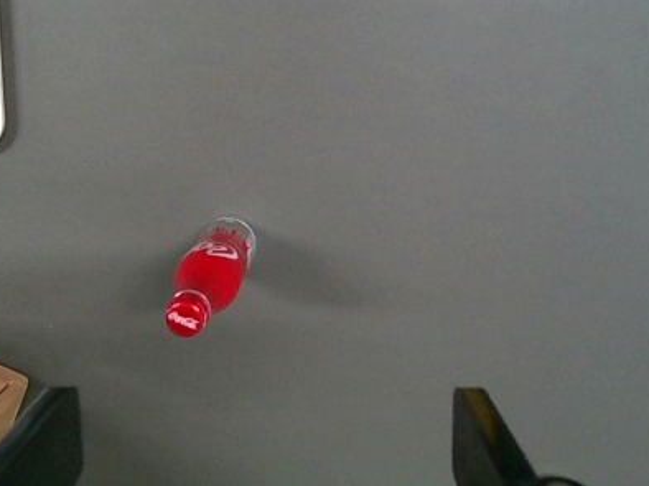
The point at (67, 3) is 0 mm above the table.
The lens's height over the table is 596 mm.
